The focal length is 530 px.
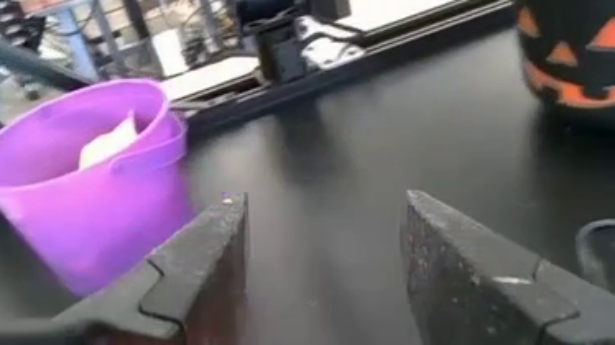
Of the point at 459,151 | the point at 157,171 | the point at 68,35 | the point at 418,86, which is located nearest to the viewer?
the point at 157,171

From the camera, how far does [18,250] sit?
470 mm

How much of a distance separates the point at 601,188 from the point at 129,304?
38.6 cm

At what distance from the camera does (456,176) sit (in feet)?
1.387

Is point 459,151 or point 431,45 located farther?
point 431,45

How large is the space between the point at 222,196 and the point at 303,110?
14.9cm

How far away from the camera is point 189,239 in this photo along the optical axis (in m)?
0.081

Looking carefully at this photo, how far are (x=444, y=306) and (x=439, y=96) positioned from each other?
0.466m

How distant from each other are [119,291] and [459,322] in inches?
1.98

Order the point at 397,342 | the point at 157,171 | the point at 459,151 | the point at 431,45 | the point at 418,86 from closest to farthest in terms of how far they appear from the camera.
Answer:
the point at 397,342 < the point at 157,171 < the point at 459,151 < the point at 418,86 < the point at 431,45

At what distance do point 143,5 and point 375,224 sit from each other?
305.6cm

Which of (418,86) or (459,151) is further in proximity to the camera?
(418,86)

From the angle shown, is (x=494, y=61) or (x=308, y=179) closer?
(x=308, y=179)

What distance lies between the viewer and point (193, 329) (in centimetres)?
6.1

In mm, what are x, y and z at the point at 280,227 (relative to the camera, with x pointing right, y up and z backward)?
(-22, -42, -420)

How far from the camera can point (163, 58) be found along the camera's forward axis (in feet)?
9.392

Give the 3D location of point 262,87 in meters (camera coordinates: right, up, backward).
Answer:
(-0.052, 0.096, -0.593)

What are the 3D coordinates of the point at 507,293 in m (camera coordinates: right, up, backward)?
(0.025, -0.015, -0.069)

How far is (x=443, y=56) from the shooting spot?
0.605 metres

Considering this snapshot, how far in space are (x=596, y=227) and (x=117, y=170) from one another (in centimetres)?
30.2

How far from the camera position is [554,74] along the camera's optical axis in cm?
41.1

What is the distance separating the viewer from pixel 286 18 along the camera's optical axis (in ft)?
1.813

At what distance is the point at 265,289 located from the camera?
369 mm
